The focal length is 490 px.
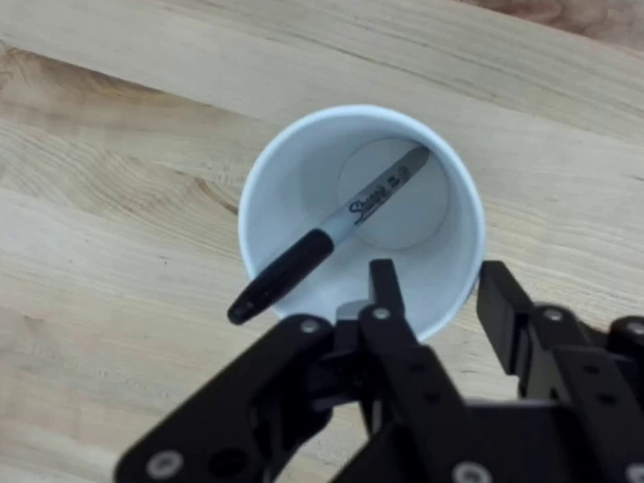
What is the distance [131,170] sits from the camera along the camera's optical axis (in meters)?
0.304

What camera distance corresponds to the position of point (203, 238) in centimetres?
30.7

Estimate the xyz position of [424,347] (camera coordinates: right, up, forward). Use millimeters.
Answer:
(22, -23, 104)

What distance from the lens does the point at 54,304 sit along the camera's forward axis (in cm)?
34.0

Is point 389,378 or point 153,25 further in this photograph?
point 153,25

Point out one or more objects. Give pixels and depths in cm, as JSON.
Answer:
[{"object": "black-capped marker", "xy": [294, 265], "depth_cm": 17.2}]

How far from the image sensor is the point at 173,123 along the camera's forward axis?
29.1 centimetres

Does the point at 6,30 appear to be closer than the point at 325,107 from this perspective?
No

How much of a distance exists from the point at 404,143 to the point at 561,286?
0.399ft

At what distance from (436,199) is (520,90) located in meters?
0.071

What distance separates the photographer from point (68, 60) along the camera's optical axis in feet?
0.962

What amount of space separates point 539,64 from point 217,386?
0.230 meters

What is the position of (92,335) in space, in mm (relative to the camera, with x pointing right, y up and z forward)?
(-154, -63, 341)

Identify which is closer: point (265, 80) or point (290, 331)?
point (290, 331)

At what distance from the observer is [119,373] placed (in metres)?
0.345

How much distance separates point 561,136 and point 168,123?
0.218m

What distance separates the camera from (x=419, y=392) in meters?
0.089

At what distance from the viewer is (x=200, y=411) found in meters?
0.092
